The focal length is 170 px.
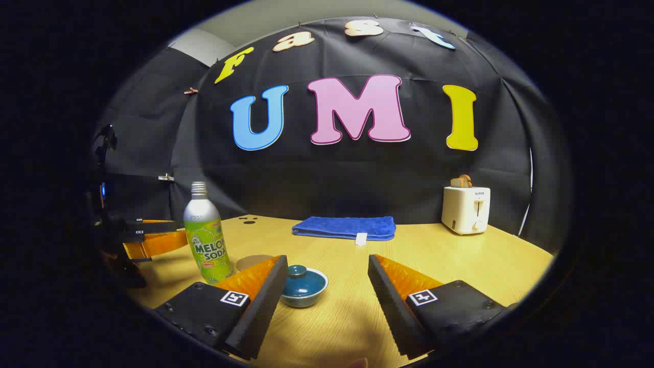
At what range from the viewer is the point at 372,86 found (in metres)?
0.49

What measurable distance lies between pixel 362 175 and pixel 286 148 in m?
0.34

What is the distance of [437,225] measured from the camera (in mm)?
514

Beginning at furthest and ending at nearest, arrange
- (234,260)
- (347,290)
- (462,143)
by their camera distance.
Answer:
(462,143)
(234,260)
(347,290)

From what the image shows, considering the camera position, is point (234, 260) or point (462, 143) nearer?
point (234, 260)

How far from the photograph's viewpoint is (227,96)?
692mm

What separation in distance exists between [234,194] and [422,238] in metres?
0.91

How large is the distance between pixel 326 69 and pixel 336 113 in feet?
0.84

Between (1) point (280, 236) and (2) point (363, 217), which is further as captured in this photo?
(2) point (363, 217)

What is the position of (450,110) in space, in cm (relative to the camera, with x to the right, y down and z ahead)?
(45.3, -32.7, 41.1)

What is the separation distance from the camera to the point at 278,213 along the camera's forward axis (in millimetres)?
749

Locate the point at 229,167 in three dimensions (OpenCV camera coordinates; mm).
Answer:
(-543, -128, 777)

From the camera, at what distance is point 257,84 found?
62.6 centimetres

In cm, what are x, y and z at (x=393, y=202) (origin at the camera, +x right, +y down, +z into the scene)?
(24.8, 6.0, 58.4)

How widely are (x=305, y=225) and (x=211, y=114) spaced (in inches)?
39.13

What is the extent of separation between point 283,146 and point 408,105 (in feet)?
1.76

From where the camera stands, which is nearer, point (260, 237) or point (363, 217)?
point (260, 237)

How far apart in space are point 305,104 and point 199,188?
0.57m

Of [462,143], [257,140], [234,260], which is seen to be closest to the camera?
[234,260]

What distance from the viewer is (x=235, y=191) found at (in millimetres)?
800

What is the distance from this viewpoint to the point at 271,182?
719mm

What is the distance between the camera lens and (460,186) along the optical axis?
403mm

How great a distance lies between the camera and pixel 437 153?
1.582ft
